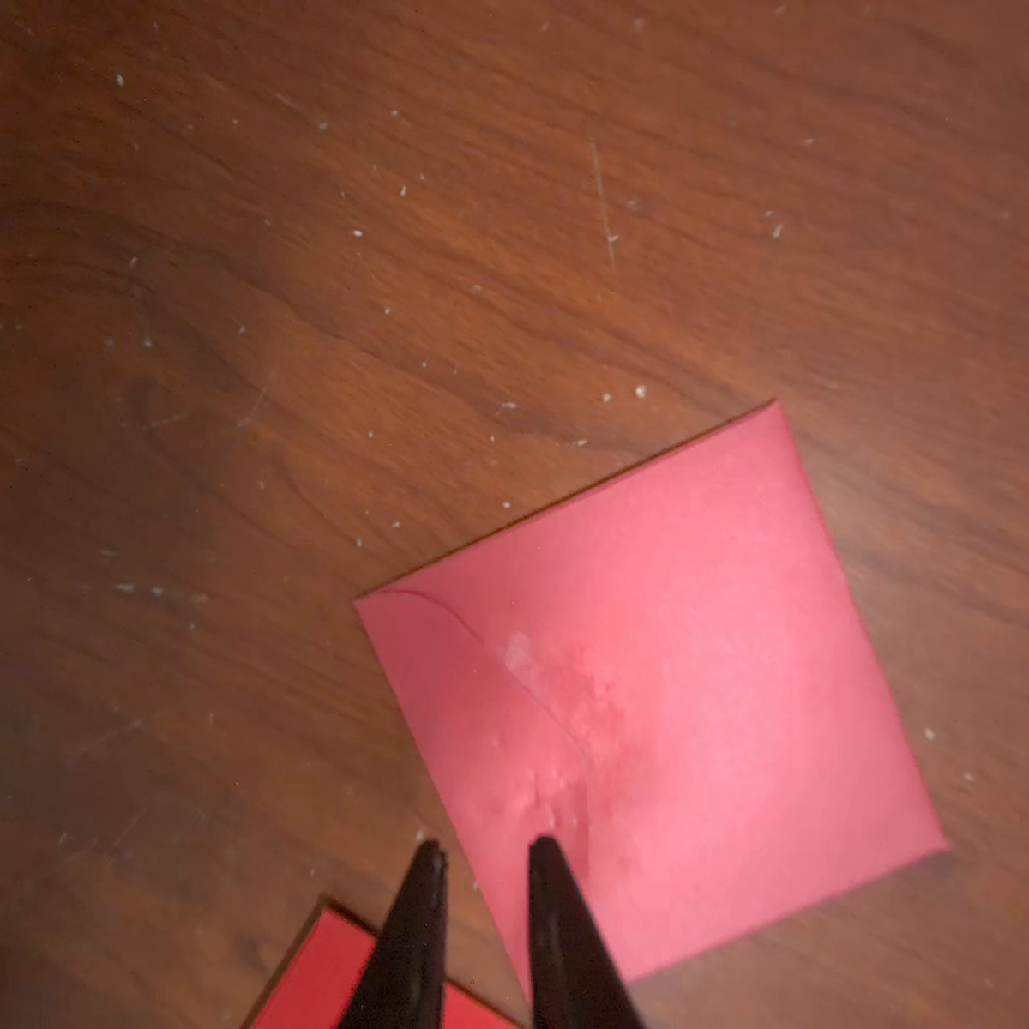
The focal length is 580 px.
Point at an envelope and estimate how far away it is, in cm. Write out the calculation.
Pixel: (654, 694)
Edge pixels: (565, 501), (752, 928)
Span in pixels = √((752 - 565)² + (928 - 501)²) = 466 px
Actual span ≈ 11.0 cm
Depth = focal length × actual span / span in pixels = 580 × 11.0 / 466 = 13.7 cm
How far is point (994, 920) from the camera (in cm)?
14.5
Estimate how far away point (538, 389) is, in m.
0.137
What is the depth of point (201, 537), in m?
0.143
